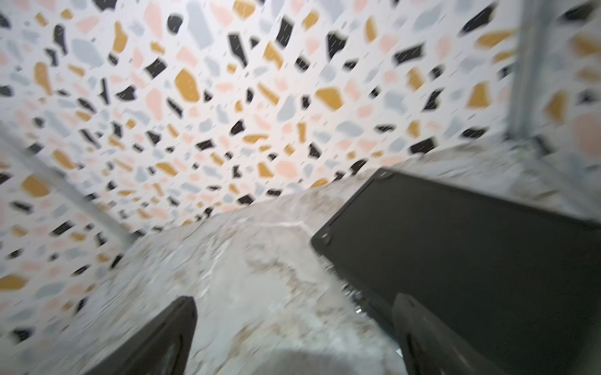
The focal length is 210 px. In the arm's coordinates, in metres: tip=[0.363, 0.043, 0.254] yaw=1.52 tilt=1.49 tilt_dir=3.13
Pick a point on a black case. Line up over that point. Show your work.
Black case: at (472, 260)
Going straight down, the gripper lands: below the image
Gap right in the image: about 0.144 m
Gap up in the image: about 0.106 m
Image right, in the arm's axes = (cos(yaw), sin(yaw)) = (cos(1.52), sin(1.52)) = (0.051, 0.999)
Image up, in the arm's axes = (-sin(yaw), cos(yaw)) = (-0.999, 0.051)
Move = gap right * image right + gap up * image up = 0.144 * (0.051, 0.999) + 0.106 * (-0.999, 0.051) = (-0.099, 0.149) m
Goal = tip + move = (0.363, 0.043) + (-0.099, 0.149) = (0.264, 0.192) m
Distance to move = sqrt((-0.099)^2 + 0.149^2) = 0.179 m
Already lined up (within 0.02 m)? 0.179 >= 0.02, so no
